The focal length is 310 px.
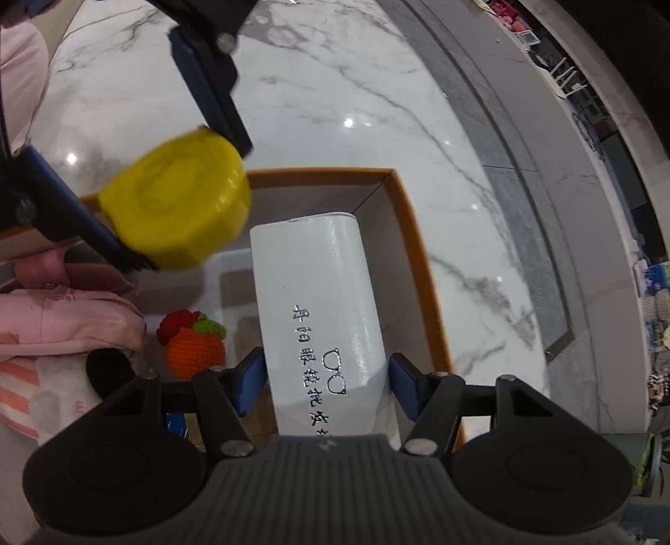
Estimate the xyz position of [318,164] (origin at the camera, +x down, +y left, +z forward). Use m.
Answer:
(-0.114, 0.011, 0.290)

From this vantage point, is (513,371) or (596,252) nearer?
(513,371)

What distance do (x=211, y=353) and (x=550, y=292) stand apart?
4.160 feet

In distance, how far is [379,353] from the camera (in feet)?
0.384

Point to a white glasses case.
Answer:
[322,318]

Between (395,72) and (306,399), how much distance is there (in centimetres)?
45.5

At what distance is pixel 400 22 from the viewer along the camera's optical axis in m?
1.196

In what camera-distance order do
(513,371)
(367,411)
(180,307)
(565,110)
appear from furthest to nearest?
(565,110) → (513,371) → (180,307) → (367,411)

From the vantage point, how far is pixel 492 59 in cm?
119.5

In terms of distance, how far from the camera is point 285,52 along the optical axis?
31.8cm

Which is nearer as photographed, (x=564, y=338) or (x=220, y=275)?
(x=220, y=275)

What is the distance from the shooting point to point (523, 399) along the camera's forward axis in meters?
0.070

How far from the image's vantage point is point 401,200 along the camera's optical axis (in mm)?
169

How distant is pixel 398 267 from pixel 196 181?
5.03 inches

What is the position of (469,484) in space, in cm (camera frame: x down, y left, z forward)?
(3.6, -2.5, 4.3)

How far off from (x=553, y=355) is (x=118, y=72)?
141.9cm

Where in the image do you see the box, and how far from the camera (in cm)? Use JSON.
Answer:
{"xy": [415, 236], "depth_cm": 16.5}

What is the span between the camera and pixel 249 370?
0.107m

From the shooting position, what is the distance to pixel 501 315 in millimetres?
331
